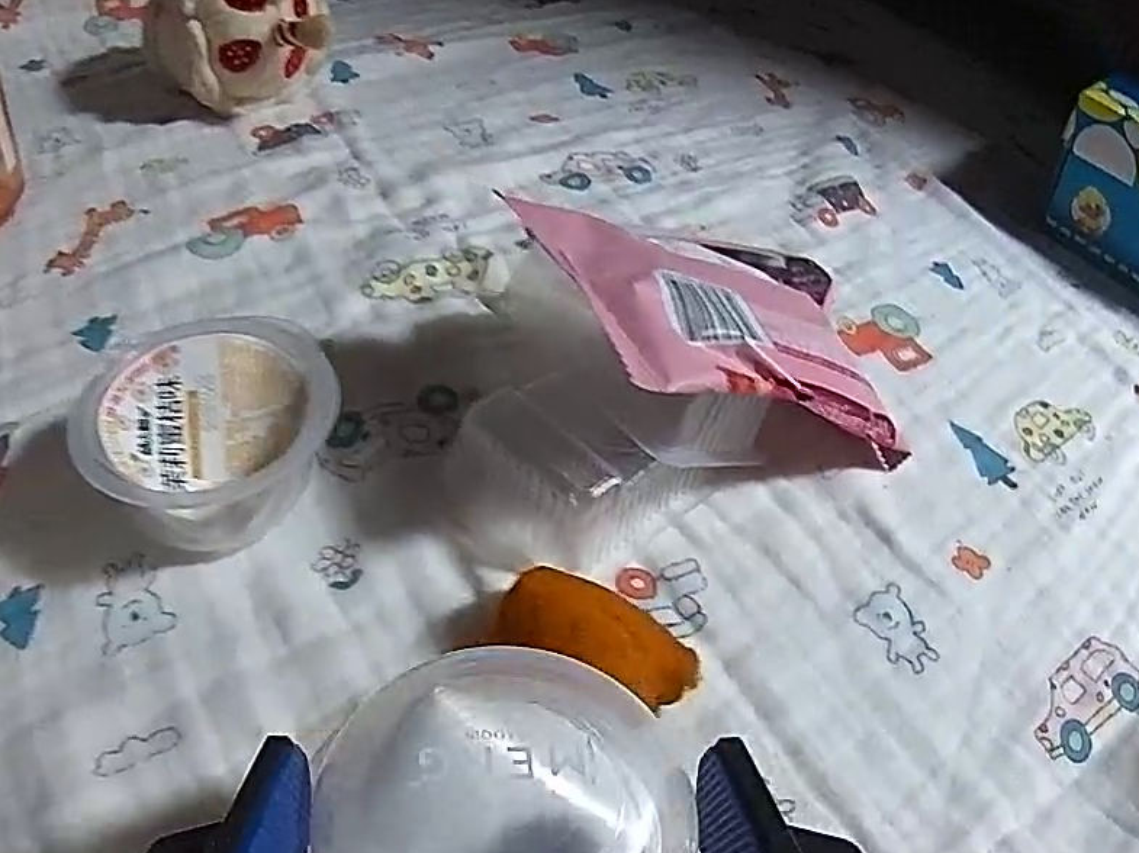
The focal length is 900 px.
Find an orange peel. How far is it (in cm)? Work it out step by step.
Position in the image: (602, 636)
Endpoints: (497, 598), (701, 675)
Size in pixels = sqrt((701 - 497)**2 + (675 - 598)**2) = 218 px
Actual size ~ 5.0 cm
Distance = focal length * actual size / size in pixels = 900 * 5.0 / 218 = 20.6 cm
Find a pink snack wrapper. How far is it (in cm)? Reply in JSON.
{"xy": [718, 338], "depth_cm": 21.0}
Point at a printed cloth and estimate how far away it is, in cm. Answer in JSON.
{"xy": [936, 476], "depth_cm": 26.3}
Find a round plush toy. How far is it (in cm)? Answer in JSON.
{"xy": [240, 19], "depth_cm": 33.4}
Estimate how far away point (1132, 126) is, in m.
0.311
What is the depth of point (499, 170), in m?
0.354
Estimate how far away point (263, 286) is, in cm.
29.5
